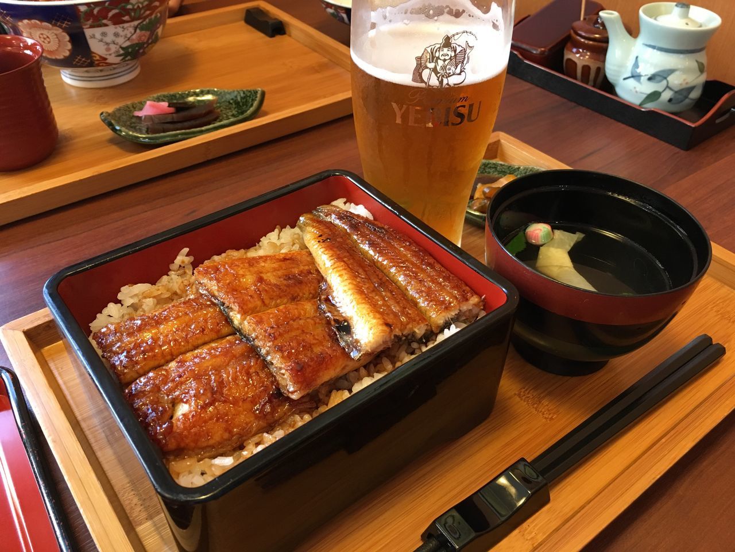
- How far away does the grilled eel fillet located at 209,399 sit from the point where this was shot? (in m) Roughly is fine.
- about 0.34 m
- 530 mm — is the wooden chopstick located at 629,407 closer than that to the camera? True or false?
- true
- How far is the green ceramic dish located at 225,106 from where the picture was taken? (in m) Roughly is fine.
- about 0.62 m
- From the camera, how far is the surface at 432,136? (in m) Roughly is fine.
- about 0.41 m
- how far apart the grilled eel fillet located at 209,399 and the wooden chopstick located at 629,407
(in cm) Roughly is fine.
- about 20 cm
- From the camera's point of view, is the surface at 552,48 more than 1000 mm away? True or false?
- false
